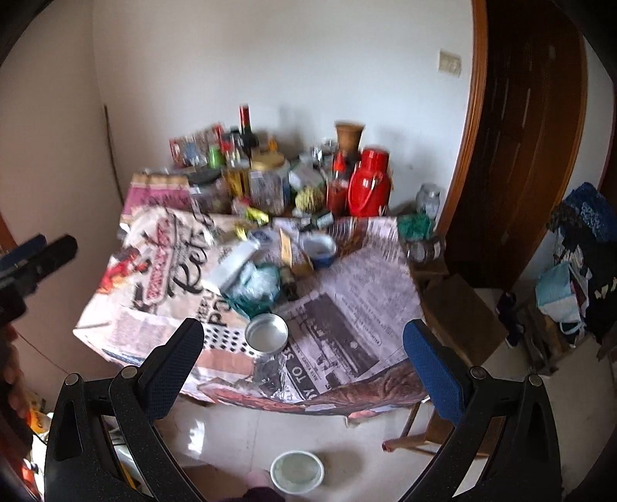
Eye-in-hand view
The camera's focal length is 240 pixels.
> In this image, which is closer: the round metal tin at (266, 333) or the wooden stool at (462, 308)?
The round metal tin.
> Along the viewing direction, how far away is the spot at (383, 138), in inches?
Roughly 29.5 in.
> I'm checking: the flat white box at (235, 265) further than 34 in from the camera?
No.
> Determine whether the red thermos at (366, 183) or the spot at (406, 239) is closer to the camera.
The red thermos at (366, 183).
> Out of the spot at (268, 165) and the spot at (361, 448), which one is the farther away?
The spot at (361, 448).
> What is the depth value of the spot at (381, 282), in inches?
Roughly 18.1 in.
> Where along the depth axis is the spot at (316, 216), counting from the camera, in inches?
Roughly 23.2 in.
